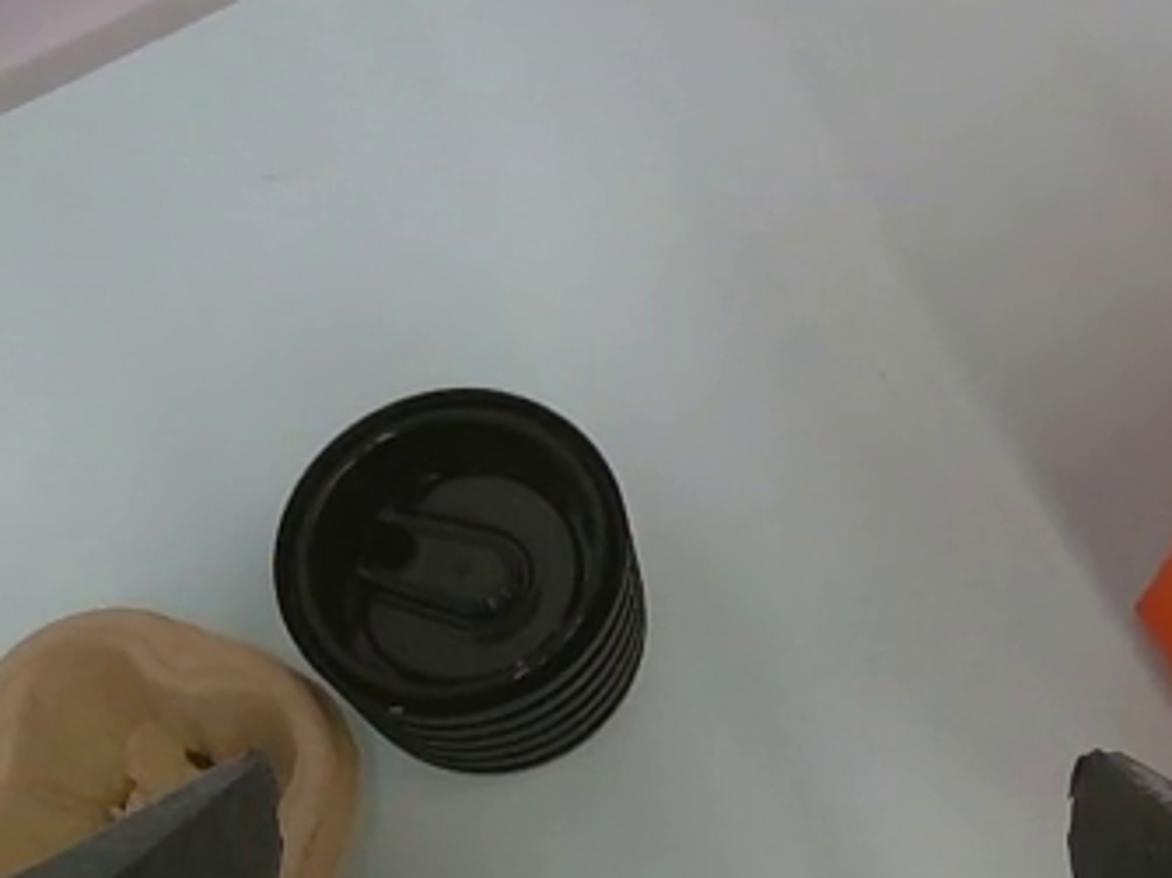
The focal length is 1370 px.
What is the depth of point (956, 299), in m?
0.431
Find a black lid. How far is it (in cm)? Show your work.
Location: (456, 578)
Edge pixels: (413, 401), (504, 768)
Size in pixels = sqrt((504 - 413)^2 + (768 - 401)^2) = 378 px
Physical size ≈ 10.1 cm
Depth = focal length * physical size / size in pixels = 1370 * 10.1 / 378 = 36.6 cm
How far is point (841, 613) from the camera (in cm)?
40.4
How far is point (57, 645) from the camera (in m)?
0.359
